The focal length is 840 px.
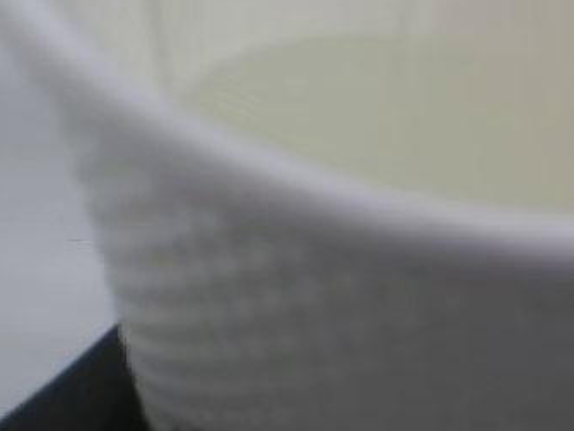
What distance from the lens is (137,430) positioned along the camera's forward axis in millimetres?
87

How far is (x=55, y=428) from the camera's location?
7.9 centimetres

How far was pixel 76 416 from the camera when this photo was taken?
8.0 cm

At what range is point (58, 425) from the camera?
7.9cm

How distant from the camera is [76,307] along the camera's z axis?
213 mm

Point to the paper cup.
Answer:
(446, 312)
